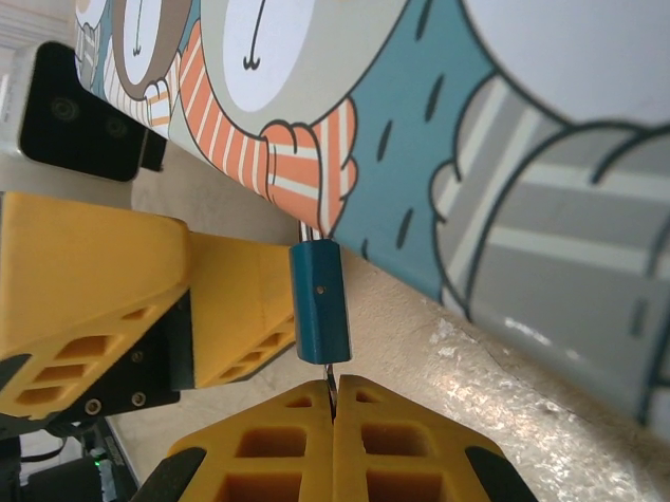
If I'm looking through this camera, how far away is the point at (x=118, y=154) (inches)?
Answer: ~6.2 inches
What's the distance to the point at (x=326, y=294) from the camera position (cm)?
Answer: ~8.3 centimeters
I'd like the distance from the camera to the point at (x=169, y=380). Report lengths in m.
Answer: ~0.157 meters
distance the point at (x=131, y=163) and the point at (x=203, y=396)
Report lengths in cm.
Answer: ~14.4 centimeters
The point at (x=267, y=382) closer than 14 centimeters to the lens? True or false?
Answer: False
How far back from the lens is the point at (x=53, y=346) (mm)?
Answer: ~80 millimeters
